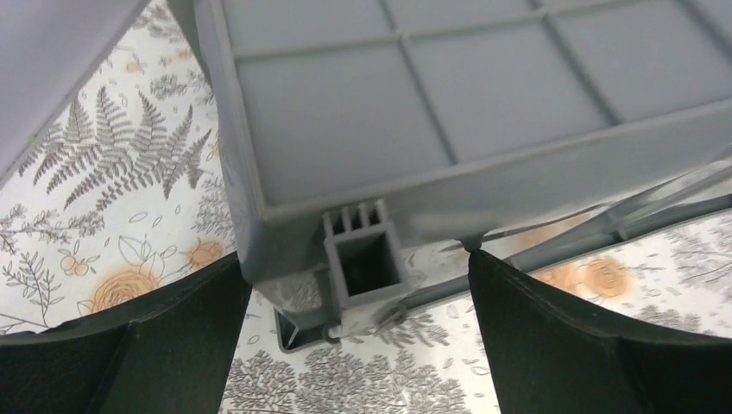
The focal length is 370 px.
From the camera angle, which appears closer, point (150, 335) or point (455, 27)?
point (150, 335)

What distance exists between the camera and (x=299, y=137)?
0.086 meters

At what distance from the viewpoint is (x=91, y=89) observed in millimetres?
288

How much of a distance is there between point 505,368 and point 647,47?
0.352 feet

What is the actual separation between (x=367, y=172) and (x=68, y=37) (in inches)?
14.38

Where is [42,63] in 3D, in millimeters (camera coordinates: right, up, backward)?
(-264, 120, -298)

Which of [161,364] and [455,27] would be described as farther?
[455,27]

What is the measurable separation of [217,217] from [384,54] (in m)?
0.196

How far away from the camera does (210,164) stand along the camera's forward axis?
0.270m

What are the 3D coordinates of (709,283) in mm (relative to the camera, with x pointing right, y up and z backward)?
(241, -51, -260)

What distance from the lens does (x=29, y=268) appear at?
23.6 centimetres

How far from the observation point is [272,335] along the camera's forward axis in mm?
230

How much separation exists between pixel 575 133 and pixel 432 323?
0.171m

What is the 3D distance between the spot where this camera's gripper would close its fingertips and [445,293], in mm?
117

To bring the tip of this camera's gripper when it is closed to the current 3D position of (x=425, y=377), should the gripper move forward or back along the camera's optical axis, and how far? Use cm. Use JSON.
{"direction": "forward", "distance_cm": 7.7}

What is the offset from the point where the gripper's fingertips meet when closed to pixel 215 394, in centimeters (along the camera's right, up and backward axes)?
(-4.5, -3.8, 3.6)

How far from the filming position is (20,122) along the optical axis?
0.917ft

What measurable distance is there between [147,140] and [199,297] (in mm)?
223

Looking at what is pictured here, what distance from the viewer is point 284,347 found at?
228 millimetres

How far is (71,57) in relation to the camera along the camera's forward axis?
12.20 inches

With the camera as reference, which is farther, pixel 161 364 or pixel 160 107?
pixel 160 107

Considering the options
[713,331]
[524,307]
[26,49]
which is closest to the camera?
[524,307]

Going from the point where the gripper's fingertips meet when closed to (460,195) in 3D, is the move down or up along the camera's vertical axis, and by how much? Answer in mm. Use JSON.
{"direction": "up", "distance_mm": 23}

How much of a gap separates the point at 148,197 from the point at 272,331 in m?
0.130

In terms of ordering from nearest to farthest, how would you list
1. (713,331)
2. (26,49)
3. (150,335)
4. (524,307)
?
(150,335)
(524,307)
(713,331)
(26,49)

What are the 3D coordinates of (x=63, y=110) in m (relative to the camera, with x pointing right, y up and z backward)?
(-0.233, 0.077, -0.280)

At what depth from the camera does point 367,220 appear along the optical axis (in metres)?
0.082
